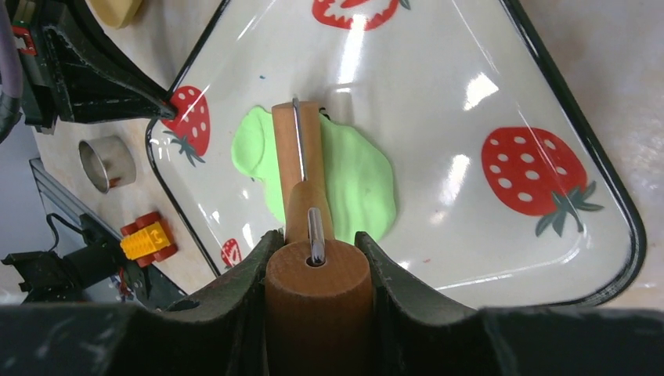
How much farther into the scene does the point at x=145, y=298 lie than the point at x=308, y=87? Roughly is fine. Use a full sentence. The camera's distance to the point at x=145, y=298 is greater than its distance to the point at x=308, y=87 by 32 cm.
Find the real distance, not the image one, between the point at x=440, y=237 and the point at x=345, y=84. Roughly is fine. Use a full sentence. The vector from the point at x=440, y=237 to the point at x=345, y=84 has a length of 12 cm.
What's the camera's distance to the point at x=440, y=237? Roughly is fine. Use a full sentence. The point at x=440, y=237 lies at roughly 22 cm from the camera.
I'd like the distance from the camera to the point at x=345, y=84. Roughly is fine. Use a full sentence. The distance between the camera and the point at x=345, y=84 comes out to 22 cm.
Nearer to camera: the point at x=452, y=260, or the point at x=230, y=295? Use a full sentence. Of the point at x=452, y=260 and the point at x=230, y=295, the one in front from the camera's view is the point at x=230, y=295.
